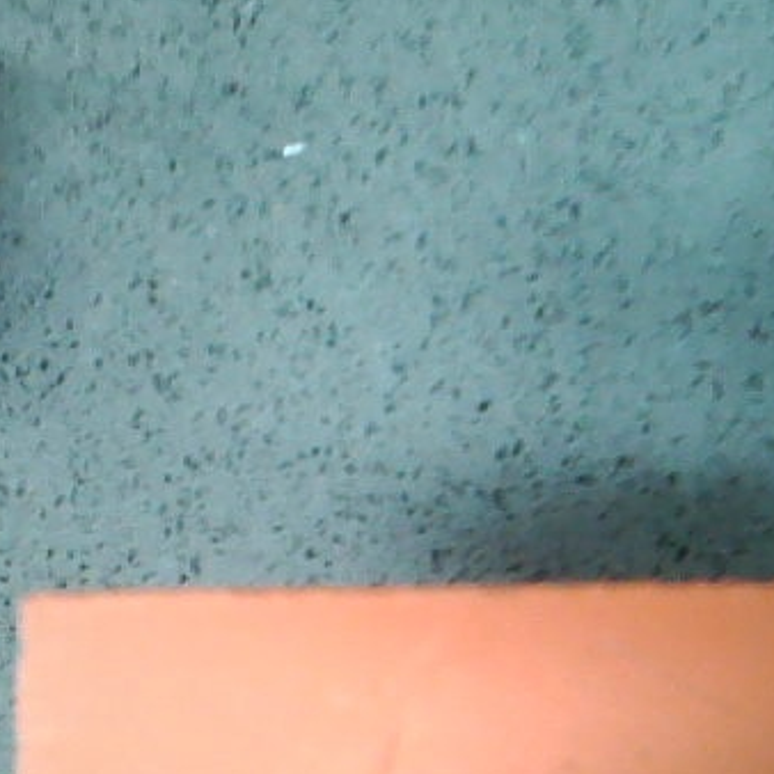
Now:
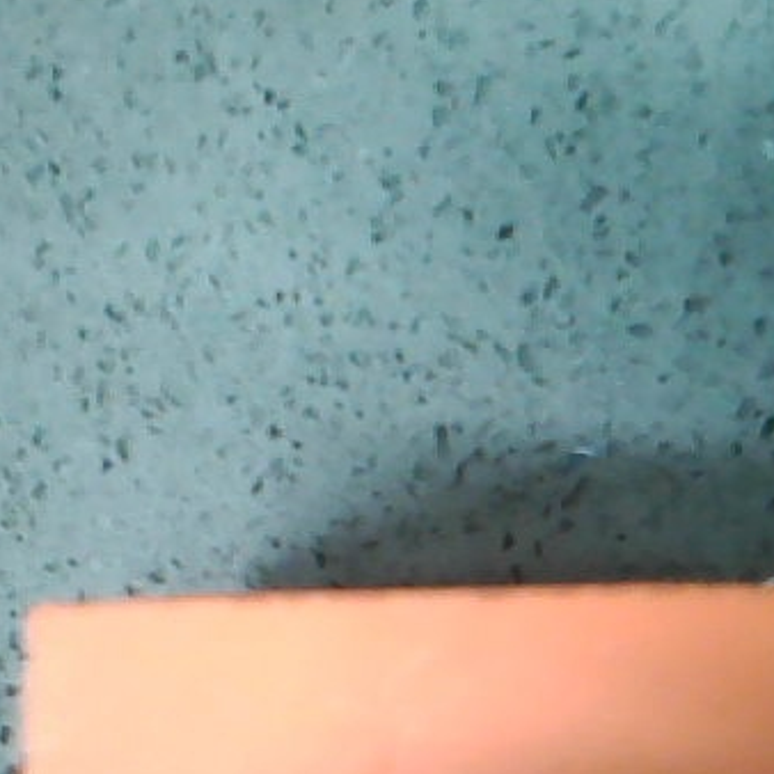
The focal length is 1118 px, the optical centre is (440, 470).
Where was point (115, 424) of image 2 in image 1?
[190, 547]
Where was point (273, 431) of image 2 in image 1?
[309, 553]
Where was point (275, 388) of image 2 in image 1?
[312, 520]
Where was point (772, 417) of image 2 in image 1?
[683, 546]
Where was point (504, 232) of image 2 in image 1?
[484, 405]
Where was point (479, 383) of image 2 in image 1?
[465, 518]
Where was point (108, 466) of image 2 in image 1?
[185, 579]
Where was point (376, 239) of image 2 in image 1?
[389, 409]
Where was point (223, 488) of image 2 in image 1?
hidden
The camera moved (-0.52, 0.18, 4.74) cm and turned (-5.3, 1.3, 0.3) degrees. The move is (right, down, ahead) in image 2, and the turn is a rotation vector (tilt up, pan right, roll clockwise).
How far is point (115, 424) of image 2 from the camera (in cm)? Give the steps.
In image 1: (190, 547)
Lens distortion: small
Without the rotation = (190, 547) rotated by (5.3, -1.3, -0.3) degrees = (164, 445)
Parallax in x = 164 − 115 = 49 px
Pixels from centre = 164 − 440 = -276 px
Depth = (focal length × move right − pixels from centre × move ahead) ÷ parallax = (1118 × (-0.52) − (-276) × 4.74) ÷ 49 = (-581.36 − (-1308.24)) ÷ 49 = 726.88 ÷ 49 = 14.8 cm
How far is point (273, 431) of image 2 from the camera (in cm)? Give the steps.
In image 1: (309, 553)
Lens distortion: small
Without the rotation = (309, 553) rotated by (5.3, -1.3, -0.3) degrees = (284, 450)
Parallax in y = 450 − 431 = 19 px
Pixels from centre = 450 − 470 = -20 px
Depth = (focal length × move down − pixels from centre × move ahead) ÷ parallax = (1118 × 0.18 − (-20) × 4.74) ÷ 19 = (201.24 − (-94.8)) ÷ 19 = 296.04 ÷ 19 = 15.6 cm
